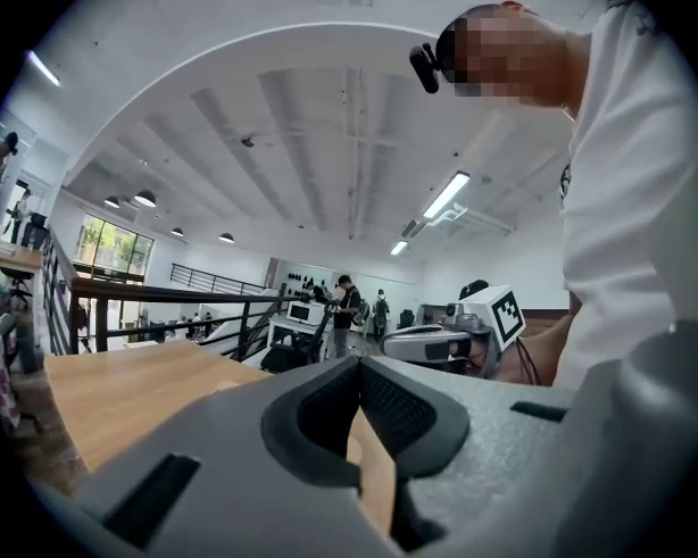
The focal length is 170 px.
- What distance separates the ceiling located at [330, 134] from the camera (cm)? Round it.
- Approx. 216 cm
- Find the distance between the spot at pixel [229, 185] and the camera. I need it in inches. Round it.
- Approx. 163 in
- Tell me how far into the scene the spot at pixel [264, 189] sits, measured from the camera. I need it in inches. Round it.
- Approx. 164 in
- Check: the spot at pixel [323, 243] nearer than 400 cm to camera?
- No
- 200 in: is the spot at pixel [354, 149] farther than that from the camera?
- No
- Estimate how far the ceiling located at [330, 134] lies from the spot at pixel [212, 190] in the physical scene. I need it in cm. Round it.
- Approx. 465 cm
